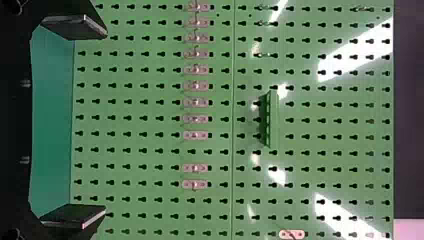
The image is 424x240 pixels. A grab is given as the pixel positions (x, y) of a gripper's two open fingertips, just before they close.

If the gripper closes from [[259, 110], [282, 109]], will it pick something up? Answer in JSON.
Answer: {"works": true}

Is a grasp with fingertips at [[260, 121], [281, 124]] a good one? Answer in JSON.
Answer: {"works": true}

